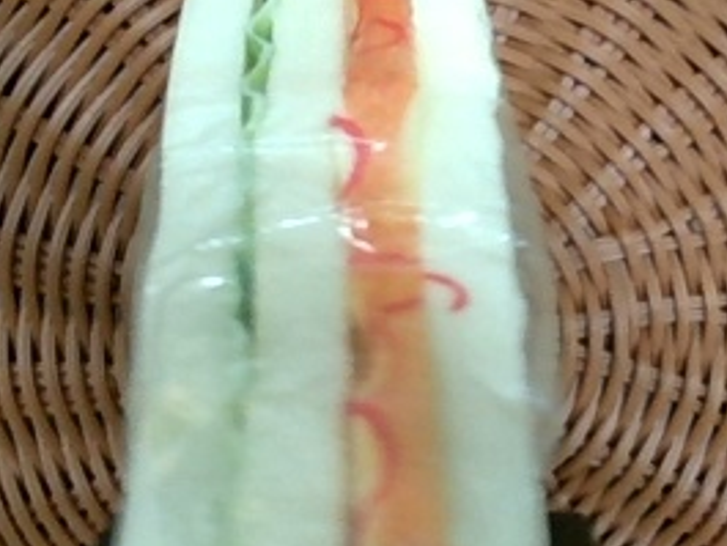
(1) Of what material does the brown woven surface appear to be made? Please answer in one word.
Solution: Wicker
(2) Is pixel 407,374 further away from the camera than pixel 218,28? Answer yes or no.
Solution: No
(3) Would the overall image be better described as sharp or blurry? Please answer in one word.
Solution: Blurry
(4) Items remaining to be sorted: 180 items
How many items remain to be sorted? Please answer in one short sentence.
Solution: There are 180 items remaining to be sorted.
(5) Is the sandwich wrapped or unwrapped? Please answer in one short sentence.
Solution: The sandwich is wrapped.
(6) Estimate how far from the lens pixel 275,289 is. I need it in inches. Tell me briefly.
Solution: About 5.3 inches from the camera.
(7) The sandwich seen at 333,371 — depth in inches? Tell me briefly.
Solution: It's roughly 5.1 inches from the lens.
